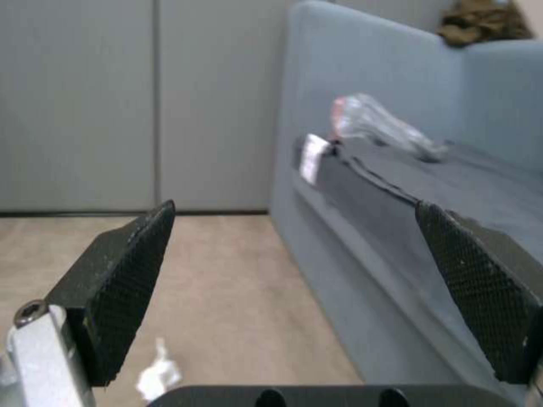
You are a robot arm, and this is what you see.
Tell me the distance from the camera to the point at x=335, y=258. Use cm.
~63.8 cm

Which object has the greater depth, the grey sofa at x=373, y=198 or the point at x=46, y=189?
the point at x=46, y=189

Would the point at x=192, y=133 be farther from the viewpoint than the point at x=246, y=202? Reply YES or NO.
NO

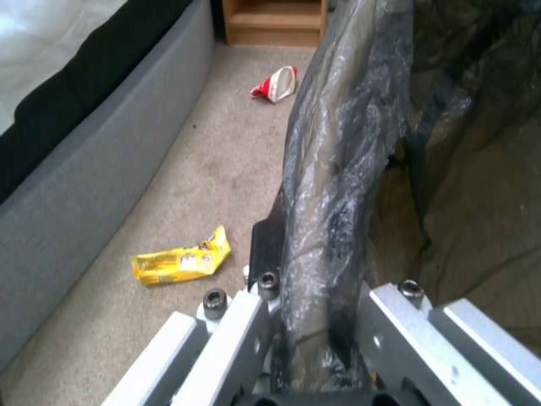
Tell me the distance from the camera to the yellow snack wrapper at x=181, y=261. Use cm.
~56.8 cm

Which object has the greater depth, the point at x=123, y=160 or the point at x=26, y=107?
the point at x=123, y=160

Would the point at x=181, y=195 be farther from the viewpoint than the point at x=83, y=291? Reply YES or NO.
YES

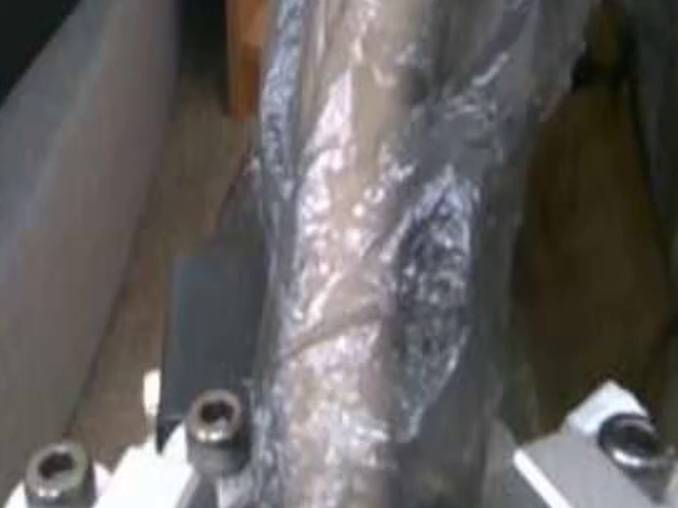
Tell me the distance from the camera to the point at x=87, y=167. Use cm.
~51.9 cm

Which object has the greater depth, the point at x=131, y=49 or the point at x=17, y=109?
the point at x=131, y=49

Would the point at x=96, y=44 be farther from the viewpoint than the point at x=157, y=258? Reply YES or NO.
NO

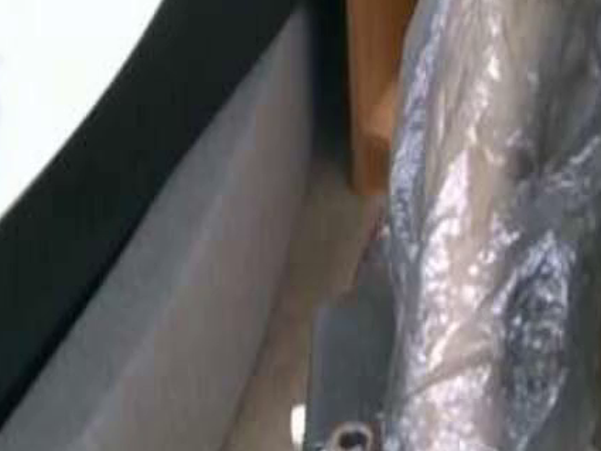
Tell me the distance from the camera to the point at x=142, y=209. Use cm.
~49.8 cm

Which object has the greater depth, the point at x=251, y=142 or the point at x=122, y=303?
the point at x=251, y=142

